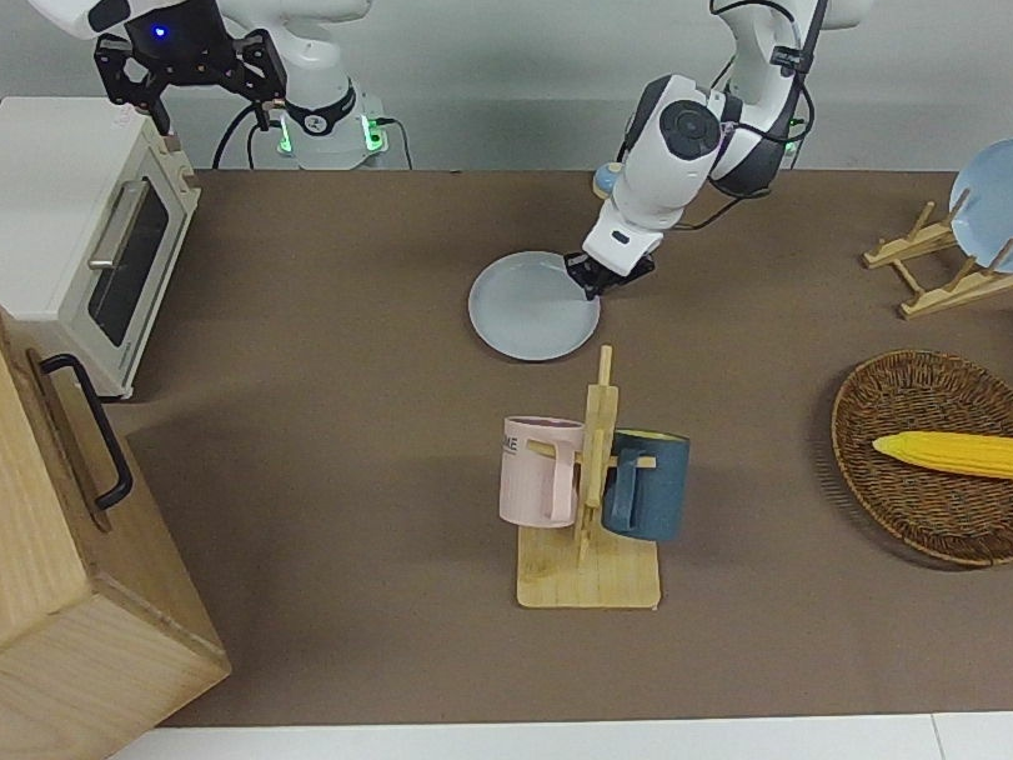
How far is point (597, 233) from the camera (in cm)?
89.6
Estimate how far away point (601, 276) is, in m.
1.027
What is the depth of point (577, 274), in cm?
101.9
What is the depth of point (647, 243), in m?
0.899
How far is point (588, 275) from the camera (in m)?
1.059
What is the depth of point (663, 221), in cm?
88.7
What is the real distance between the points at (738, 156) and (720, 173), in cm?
3.1
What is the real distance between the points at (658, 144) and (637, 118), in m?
0.082
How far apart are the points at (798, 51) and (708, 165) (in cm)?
17.8
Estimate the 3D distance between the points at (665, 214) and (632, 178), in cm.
6.1
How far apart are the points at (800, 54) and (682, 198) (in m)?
0.211
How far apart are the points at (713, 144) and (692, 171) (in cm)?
3.6
